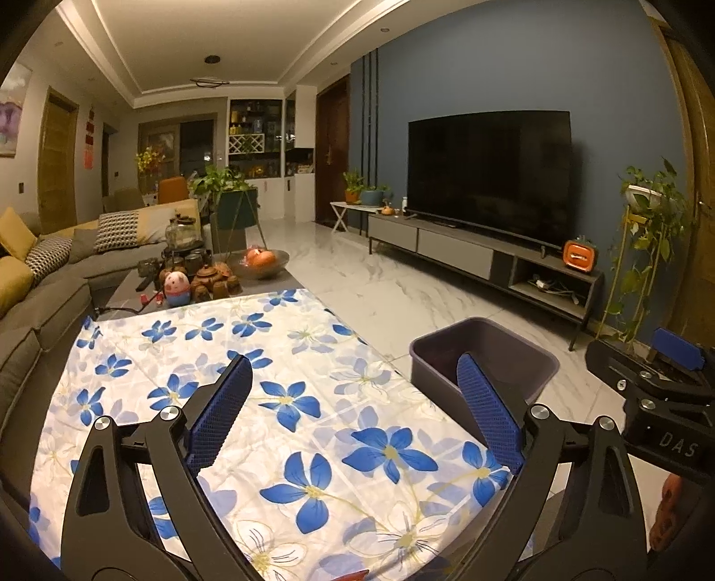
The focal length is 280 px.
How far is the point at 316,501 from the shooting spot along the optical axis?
0.747ft

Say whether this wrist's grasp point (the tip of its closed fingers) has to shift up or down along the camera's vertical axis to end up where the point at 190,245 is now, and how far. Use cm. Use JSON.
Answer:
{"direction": "up", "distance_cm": 19.0}

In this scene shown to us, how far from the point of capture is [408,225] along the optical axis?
206.8 cm

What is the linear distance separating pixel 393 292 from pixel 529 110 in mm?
1508

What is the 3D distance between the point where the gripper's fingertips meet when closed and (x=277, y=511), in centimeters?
24.0

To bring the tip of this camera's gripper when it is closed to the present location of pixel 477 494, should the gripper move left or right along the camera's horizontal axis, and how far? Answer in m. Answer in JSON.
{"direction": "right", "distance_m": 0.139}

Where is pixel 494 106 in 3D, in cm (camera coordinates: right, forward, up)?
(100.8, 146.4, 128.9)

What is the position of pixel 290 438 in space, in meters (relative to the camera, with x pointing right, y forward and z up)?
(-0.086, 0.314, -0.204)

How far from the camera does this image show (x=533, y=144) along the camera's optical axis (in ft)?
3.958

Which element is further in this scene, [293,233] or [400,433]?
[293,233]

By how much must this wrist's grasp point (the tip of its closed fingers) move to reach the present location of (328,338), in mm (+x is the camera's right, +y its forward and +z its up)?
(-55, 422, -75)

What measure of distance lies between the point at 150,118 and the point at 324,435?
5.627 m

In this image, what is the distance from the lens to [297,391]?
40.3 centimetres

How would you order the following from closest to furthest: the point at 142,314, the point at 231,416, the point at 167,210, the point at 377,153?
the point at 231,416
the point at 142,314
the point at 167,210
the point at 377,153

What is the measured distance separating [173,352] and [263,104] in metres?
5.194

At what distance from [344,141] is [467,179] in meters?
2.318

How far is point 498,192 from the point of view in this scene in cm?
154.0

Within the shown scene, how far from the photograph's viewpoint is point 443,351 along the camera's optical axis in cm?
53.1

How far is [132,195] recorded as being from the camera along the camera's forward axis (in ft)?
6.658

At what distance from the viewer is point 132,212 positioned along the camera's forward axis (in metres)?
1.411

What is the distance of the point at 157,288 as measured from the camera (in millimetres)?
747

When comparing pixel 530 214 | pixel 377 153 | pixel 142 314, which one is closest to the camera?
pixel 142 314

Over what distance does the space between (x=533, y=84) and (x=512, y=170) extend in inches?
26.97

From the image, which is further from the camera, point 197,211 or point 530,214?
point 197,211

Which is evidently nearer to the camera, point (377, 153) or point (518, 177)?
point (518, 177)

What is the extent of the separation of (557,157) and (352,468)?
5.577 feet

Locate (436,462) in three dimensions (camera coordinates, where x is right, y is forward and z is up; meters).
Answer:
(0.101, 0.276, -0.220)
